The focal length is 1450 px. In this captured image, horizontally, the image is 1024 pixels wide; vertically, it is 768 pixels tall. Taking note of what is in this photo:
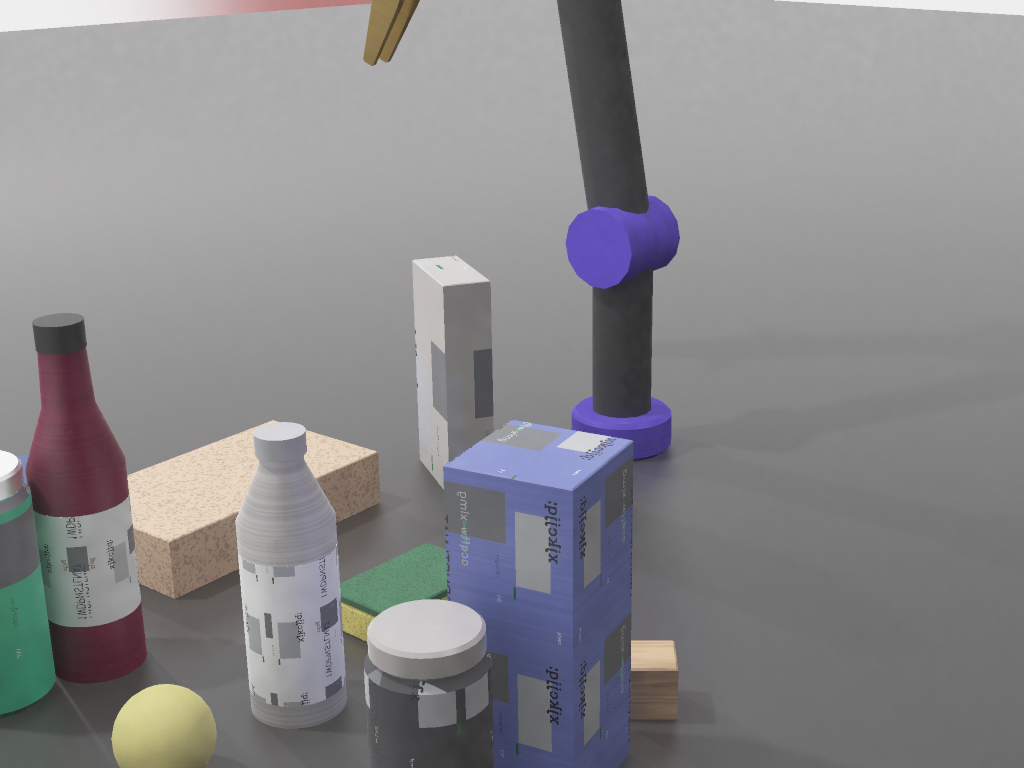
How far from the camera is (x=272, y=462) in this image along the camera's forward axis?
827 mm

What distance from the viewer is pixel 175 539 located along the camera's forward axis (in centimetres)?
101.4

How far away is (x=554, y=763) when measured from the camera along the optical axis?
2.513 feet

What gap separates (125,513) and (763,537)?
18.86 inches

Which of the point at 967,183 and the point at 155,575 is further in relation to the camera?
the point at 967,183

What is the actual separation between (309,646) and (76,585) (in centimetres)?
16.0

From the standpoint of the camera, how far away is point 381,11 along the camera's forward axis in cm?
131.7

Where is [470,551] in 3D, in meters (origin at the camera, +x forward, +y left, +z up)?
(0.750, 0.021, -0.087)

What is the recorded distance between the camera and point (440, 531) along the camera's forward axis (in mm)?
1126

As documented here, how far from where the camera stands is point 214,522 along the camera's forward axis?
104.0 cm

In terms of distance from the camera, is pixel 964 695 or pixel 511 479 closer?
pixel 511 479

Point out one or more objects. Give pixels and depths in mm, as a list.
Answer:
- ball (164, 729): 782 mm

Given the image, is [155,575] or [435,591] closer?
[435,591]

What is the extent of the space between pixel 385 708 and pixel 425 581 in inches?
11.31

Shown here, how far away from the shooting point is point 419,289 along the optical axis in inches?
47.11

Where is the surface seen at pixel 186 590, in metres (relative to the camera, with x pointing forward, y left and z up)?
(1.031, 0.232, -0.147)

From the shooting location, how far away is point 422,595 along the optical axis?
962 millimetres

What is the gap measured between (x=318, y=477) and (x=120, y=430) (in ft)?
1.043
